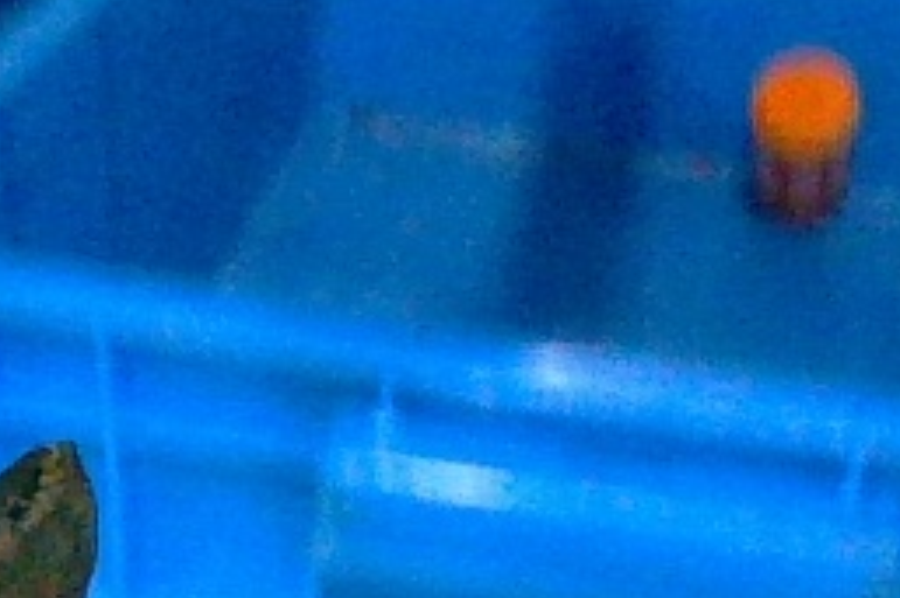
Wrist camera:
Consider the crate at [513, 459]. Is the orange cap at [807, 110] to its right or its left in the image? -> right
Is the orange cap at [807, 110] too big across to fit between gripper fingers set to 2.9 cm? (Y/N) -> Y
The orange cap at [807, 110] is fixed. To meet it, should the crate at [513, 459] go farther from the camera or closer to the camera? Reply with one of those two words. -> farther
